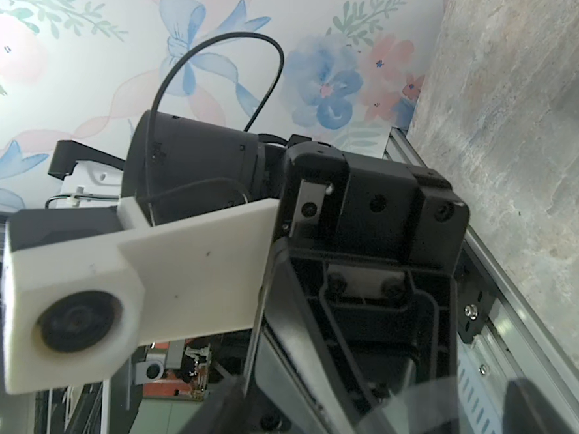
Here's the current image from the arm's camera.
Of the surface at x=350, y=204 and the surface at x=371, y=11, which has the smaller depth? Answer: the surface at x=350, y=204
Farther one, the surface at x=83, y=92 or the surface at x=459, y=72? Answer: the surface at x=83, y=92
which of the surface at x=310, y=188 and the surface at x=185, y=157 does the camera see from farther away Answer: the surface at x=185, y=157
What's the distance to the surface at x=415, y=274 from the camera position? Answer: 156 mm
